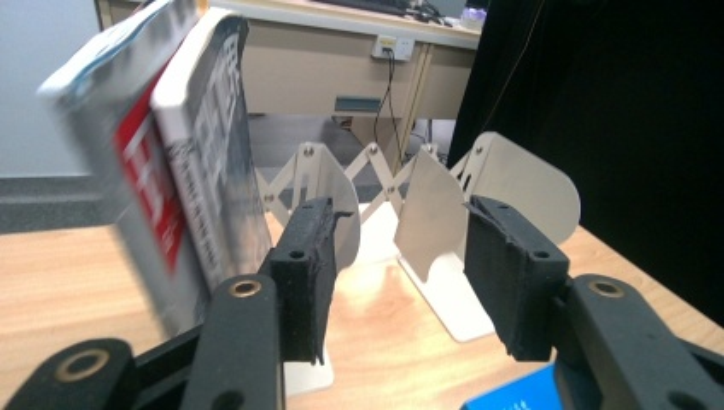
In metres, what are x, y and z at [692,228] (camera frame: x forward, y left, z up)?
(1.071, -0.960, -0.067)

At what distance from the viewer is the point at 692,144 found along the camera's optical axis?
1.066 metres

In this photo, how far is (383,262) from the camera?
45.9 centimetres

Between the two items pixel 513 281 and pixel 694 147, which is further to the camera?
pixel 694 147

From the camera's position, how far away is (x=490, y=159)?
0.431 m

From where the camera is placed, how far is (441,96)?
179.9 cm

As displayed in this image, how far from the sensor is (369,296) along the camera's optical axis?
407mm

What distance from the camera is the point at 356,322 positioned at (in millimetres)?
375

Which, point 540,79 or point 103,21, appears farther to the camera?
point 540,79

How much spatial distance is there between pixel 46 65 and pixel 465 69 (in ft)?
5.250

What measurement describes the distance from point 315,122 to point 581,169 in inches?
60.88

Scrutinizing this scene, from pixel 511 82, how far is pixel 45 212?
1.772 meters

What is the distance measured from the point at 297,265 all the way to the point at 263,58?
1474mm

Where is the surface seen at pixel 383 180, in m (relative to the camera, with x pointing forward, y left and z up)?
(0.406, -0.022, 0.027)

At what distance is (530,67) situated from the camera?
143.1 centimetres

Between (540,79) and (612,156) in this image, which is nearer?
(612,156)

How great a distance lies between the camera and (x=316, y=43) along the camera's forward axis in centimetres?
142.7
